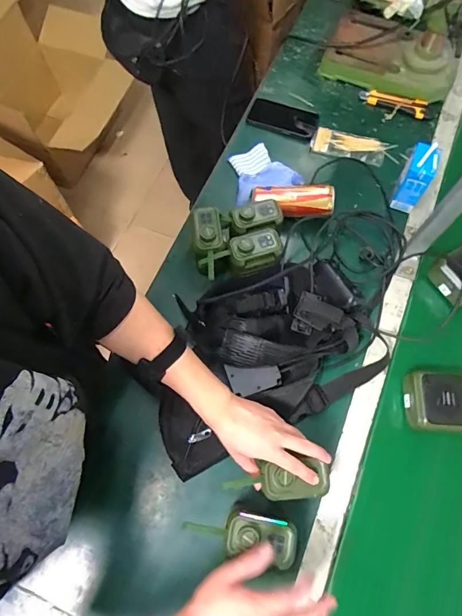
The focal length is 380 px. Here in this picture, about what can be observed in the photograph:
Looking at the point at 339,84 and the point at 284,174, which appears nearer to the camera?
the point at 284,174

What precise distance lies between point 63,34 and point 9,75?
313mm

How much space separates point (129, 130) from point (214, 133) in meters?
0.97

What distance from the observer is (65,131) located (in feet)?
6.08

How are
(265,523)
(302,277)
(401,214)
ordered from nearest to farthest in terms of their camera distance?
(265,523)
(302,277)
(401,214)

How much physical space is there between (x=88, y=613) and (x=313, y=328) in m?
0.51

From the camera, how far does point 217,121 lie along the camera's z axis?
3.163 feet

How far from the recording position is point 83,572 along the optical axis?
1.792 ft

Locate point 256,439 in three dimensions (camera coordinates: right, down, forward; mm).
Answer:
(32, 163, 479)

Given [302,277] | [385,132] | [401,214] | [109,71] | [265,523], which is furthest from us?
[109,71]

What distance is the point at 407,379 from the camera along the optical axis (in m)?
0.60

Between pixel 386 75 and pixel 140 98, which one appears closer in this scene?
pixel 386 75

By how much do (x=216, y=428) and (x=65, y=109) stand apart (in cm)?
189.6

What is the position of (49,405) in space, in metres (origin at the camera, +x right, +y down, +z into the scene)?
(-0.165, 0.089, 0.350)

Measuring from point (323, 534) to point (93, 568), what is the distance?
0.33 meters

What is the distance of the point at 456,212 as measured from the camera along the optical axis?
56.8cm

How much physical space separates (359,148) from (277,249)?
35.5cm

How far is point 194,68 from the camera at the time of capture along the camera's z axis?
88.6 centimetres

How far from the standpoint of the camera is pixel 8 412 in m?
0.31

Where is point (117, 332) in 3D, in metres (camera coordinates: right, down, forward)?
(-0.134, 0.029, 0.453)

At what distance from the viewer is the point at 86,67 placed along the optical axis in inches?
68.01

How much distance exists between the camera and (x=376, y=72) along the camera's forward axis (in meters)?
0.84
